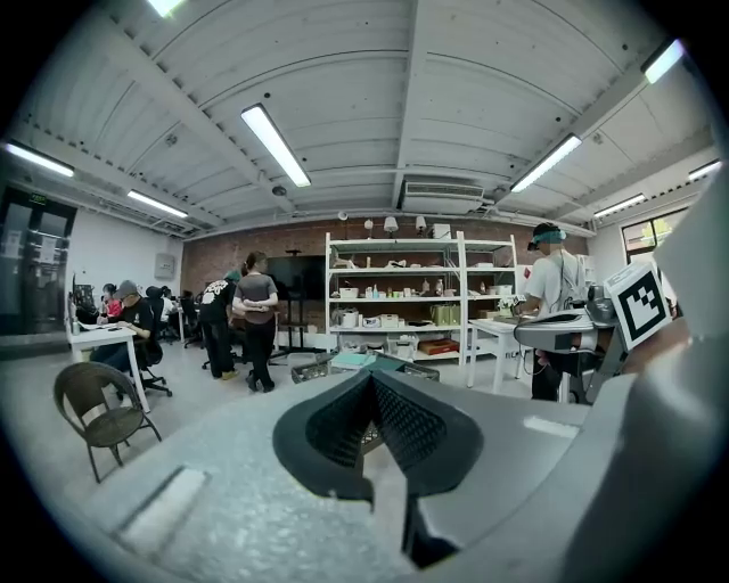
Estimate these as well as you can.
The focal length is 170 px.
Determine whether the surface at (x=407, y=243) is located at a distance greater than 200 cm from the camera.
yes

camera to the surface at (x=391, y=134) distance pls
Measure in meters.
About 1.588 m from the camera.

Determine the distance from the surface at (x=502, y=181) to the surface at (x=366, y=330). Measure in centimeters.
Straight line: 299.6 cm.

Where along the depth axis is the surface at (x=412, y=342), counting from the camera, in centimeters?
Estimated at 217.4 cm.

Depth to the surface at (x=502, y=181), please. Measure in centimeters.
Depth: 191.7 cm.

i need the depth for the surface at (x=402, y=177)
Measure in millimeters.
Somewhere near 2154 mm.

